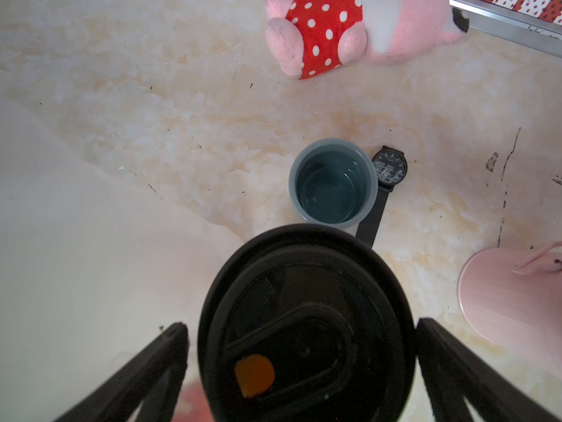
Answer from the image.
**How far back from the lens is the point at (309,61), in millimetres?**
237 mm

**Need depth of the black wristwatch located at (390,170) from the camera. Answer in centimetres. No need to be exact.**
26 cm

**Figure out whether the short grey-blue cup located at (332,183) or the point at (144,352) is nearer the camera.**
The point at (144,352)

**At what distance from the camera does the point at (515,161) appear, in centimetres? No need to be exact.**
25 cm

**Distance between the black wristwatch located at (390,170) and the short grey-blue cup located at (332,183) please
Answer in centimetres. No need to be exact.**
7 cm

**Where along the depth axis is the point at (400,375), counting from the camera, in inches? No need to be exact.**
3 in

